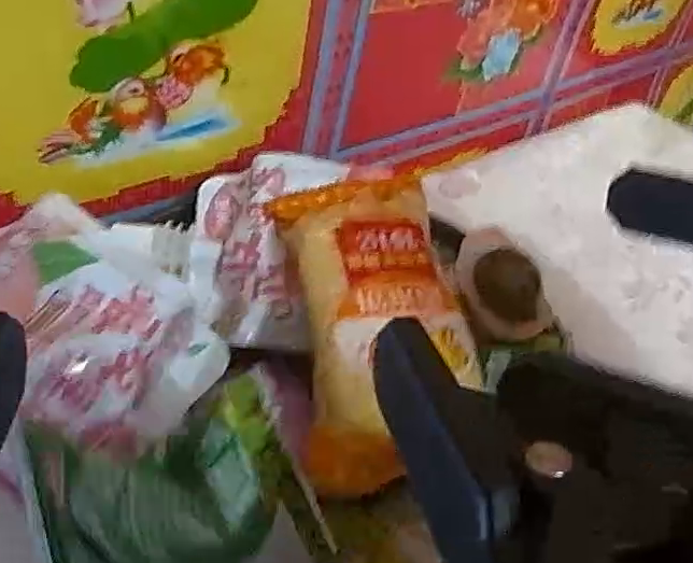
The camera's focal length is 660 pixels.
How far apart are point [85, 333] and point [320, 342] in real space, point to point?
0.056 m.
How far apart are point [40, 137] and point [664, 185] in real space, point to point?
0.178 m.
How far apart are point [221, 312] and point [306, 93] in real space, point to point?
0.086 m.
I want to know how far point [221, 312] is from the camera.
0.190 m.
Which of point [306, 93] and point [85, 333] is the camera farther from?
Point [306, 93].
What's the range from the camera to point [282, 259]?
0.192 m.
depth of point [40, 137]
0.176 m.
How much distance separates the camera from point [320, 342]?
0.160 m.
